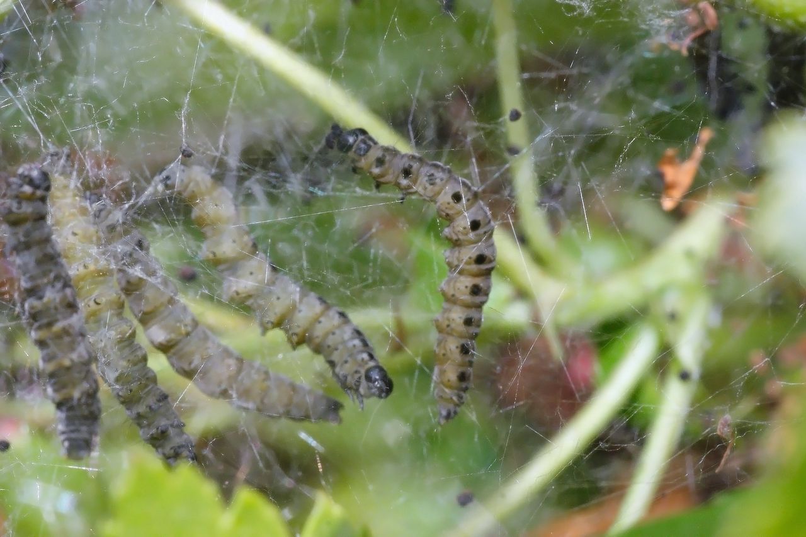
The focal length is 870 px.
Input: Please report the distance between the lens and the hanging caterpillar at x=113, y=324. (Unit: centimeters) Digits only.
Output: 4.9
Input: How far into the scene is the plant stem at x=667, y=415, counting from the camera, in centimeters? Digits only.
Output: 5.1
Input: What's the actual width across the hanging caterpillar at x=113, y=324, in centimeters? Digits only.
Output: 0.2
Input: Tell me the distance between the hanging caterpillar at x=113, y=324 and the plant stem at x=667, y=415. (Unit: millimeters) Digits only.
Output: 32
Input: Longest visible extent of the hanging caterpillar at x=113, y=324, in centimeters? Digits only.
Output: 1.9
